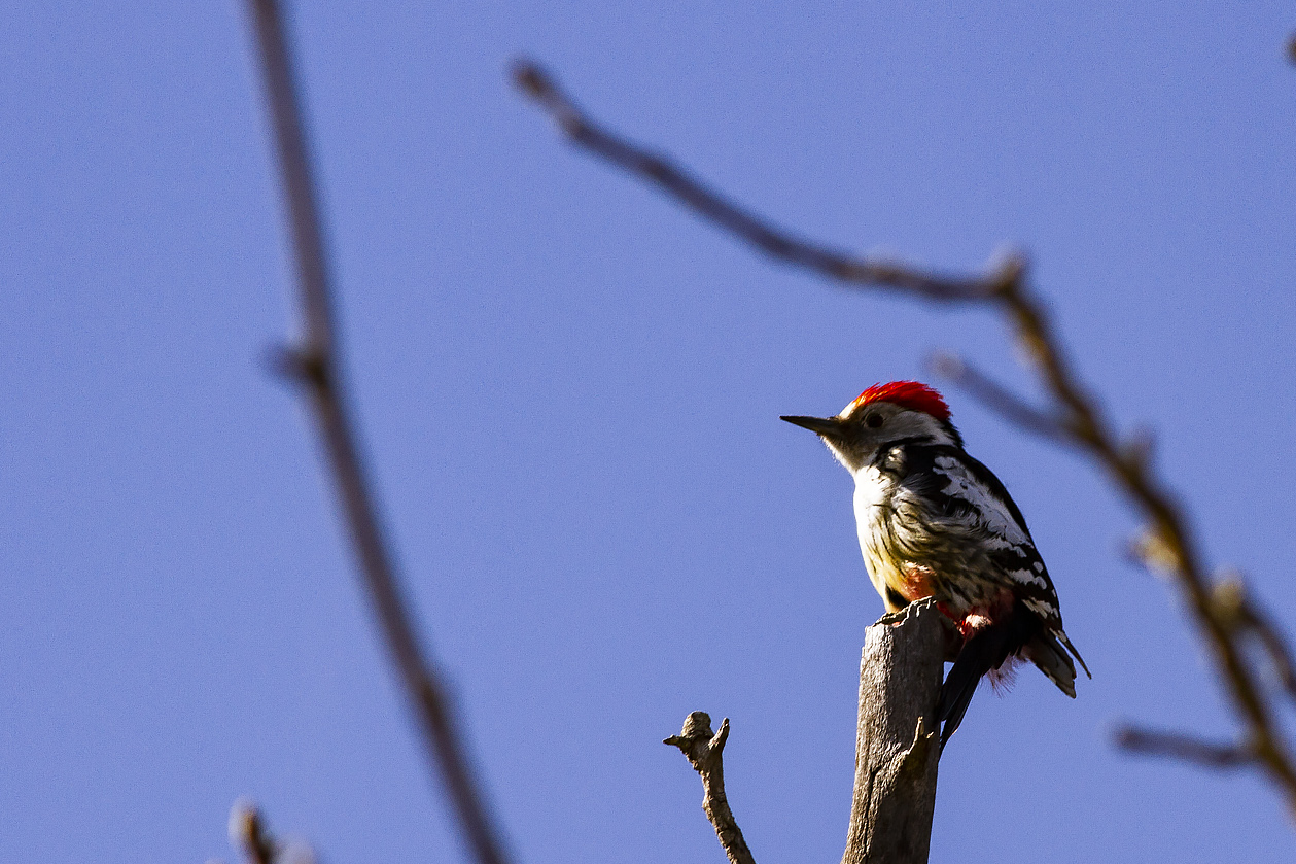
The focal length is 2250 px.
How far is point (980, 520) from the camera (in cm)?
93.9
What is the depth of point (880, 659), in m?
0.790
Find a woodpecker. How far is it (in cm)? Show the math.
Position in the image: (947, 539)
Endpoints: (862, 393), (1071, 696)
Span in pixels = sqrt((1071 - 862)**2 + (696 - 393)**2) = 368 px
True span ~ 15.5 cm
Distance from the camera = focal length * true span / span in pixels = 2250 * 15.5 / 368 = 94.8 cm
